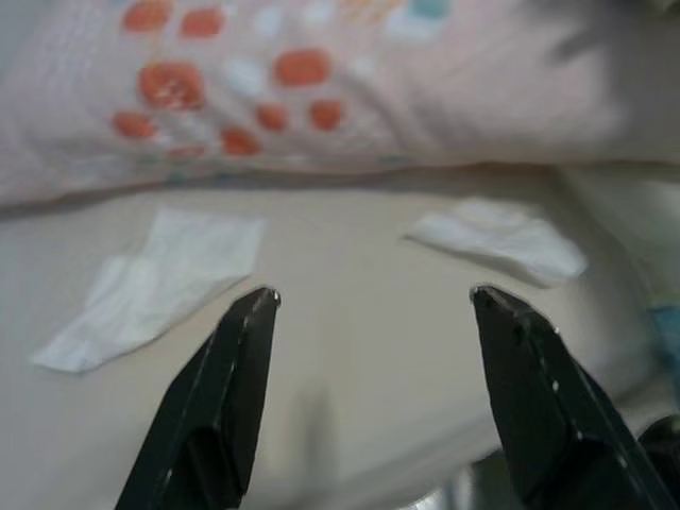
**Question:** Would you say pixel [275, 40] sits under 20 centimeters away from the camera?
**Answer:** no

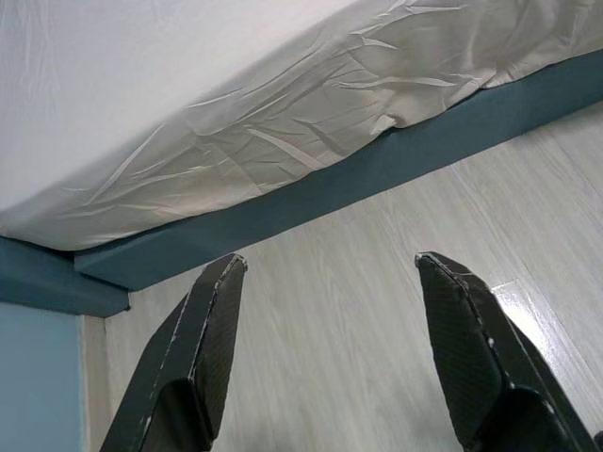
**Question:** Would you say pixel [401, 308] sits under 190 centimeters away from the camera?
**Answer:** yes

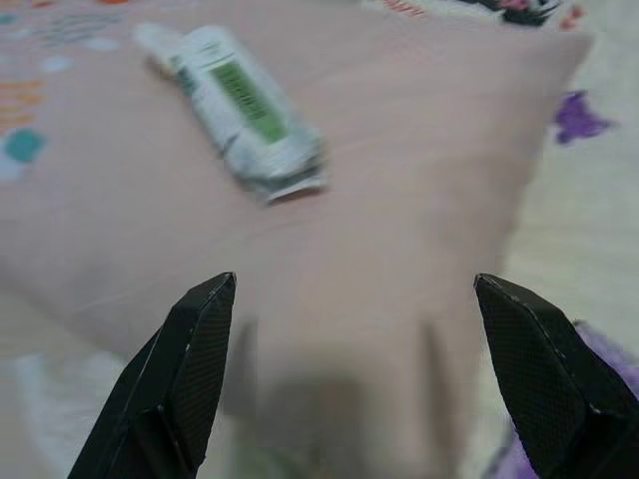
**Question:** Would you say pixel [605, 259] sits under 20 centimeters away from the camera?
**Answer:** no

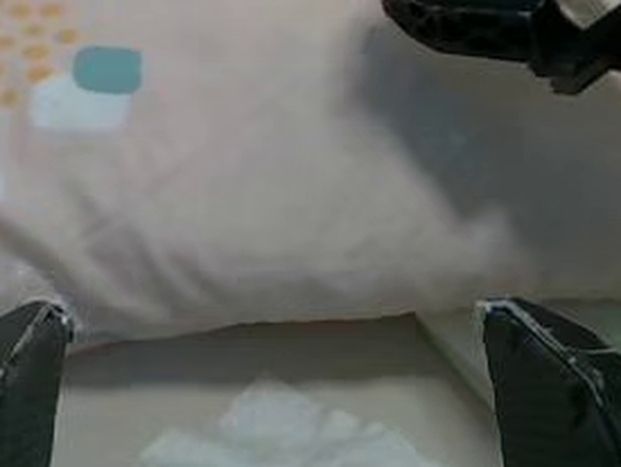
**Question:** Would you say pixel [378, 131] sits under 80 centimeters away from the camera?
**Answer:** yes

